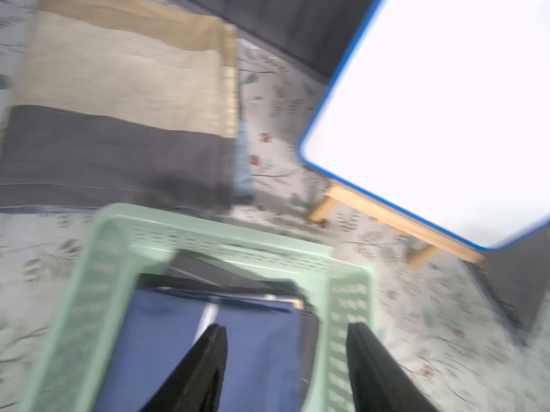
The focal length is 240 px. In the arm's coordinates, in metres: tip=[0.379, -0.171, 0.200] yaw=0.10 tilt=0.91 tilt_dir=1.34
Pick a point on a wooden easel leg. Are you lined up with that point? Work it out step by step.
Wooden easel leg: pixel (420, 257)
Spot straight below the gripper: (224, 315)
Offset right in the picture ≈ 0.281 m
Offset up in the picture ≈ 0.067 m
Picture right, in the arm's axes = (cos(yaw), sin(yaw)) = (cos(0.10), sin(0.10)) = (0.995, 0.100)
Picture up, in the arm's axes = (-sin(yaw), cos(yaw)) = (-0.100, 0.995)
Move = offset right × picture right + offset up × picture up = 0.281 × (0.995, 0.100) + 0.067 × (-0.100, 0.995) = (0.273, 0.095) m
New position = tip + move = (0.379, -0.171) + (0.273, 0.095) = (0.652, -0.076) m
Length of the move = √(0.273² + 0.095²) = 0.289 m
Lined up (within 0.02 m)? 0.289 ≥ 0.02, so no
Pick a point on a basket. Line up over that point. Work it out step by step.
Basket: pixel (136, 236)
Spot straight below the gripper: (224, 315)
Offset right in the picture ≈ -0.089 m
Offset up in the picture ≈ 0.068 m
Picture right, in the arm's axes = (cos(yaw), sin(yaw)) = (cos(0.10), sin(0.10)) = (0.995, 0.100)
Picture up, in the arm's axes = (-sin(yaw), cos(yaw)) = (-0.100, 0.995)
Move = offset right × picture right + offset up × picture up = -0.089 × (0.995, 0.100) + 0.068 × (-0.100, 0.995) = (-0.095, 0.059) m
New position = tip + move = (0.379, -0.171) + (-0.095, 0.059) = (0.284, -0.112) m
Length of the move = √((-0.095)² + 0.059²) = 0.112 m
Lined up before the move (within 0.02 m)? 0.112 ≥ 0.02, so no
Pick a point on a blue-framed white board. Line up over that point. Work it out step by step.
Blue-framed white board: pixel (464, 123)
Spot straight below the gripper: (224, 315)
Offset right in the picture ≈ 0.177 m
Offset up in the picture ≈ 0.151 m
Picture right, in the arm's axes = (cos(yaw), sin(yaw)) = (cos(0.10), sin(0.10)) = (0.995, 0.100)
Picture up, in the arm's axes = (-sin(yaw), cos(yaw)) = (-0.100, 0.995)
Move = offset right × picture right + offset up × picture up = 0.177 × (0.995, 0.100) + 0.151 × (-0.100, 0.995) = (0.161, 0.168) m
New position = tip + move = (0.379, -0.171) + (0.161, 0.168) = (0.540, -0.003) m
Length of the move = √(0.161² + 0.168²) = 0.233 m
Lined up before the move (within 0.02 m)? 0.233 ≥ 0.02, so no
